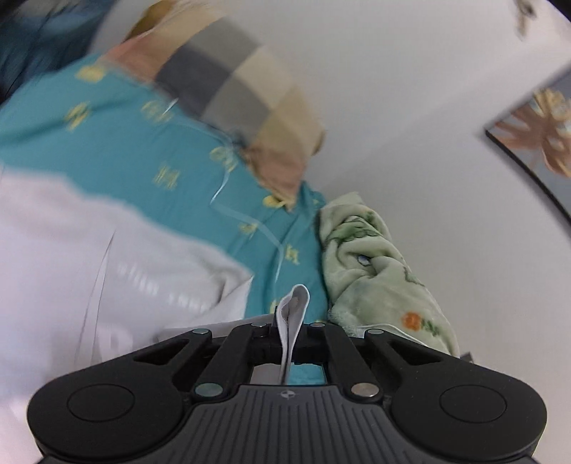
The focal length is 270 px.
What is the distance between the camera and the spot at 142,267, in mm?
Answer:
264 mm
Depth of the spot at 508,160 from the viewer, in mm?
Answer:
690 mm
Please report how much more distance separates the camera from the spot at 358,132 than from the spot at 214,182. Answer in mm.
Answer:
588 mm
Distance to the spot at 269,241 exceeds distance to the spot at 71,234 by how much, in mm?
Answer:
350 mm
Is the spot at 240,167 out past 960 mm from the camera?
Answer:
No
